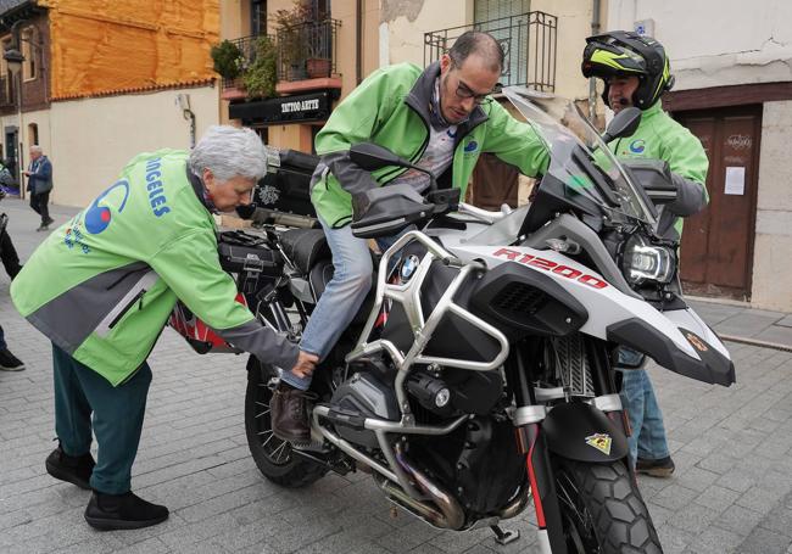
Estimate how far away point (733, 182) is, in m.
8.664
